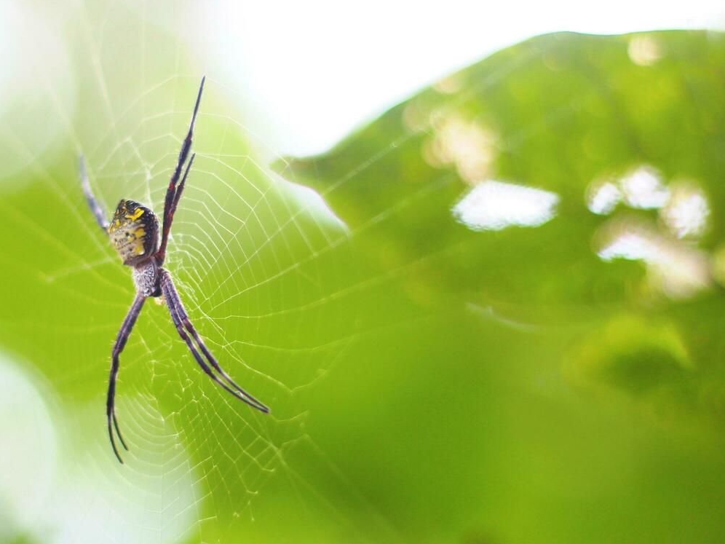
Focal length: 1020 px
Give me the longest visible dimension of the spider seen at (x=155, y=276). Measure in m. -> Roughly 0.048 m at its longest.
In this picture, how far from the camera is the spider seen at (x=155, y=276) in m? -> That's 0.132 m.
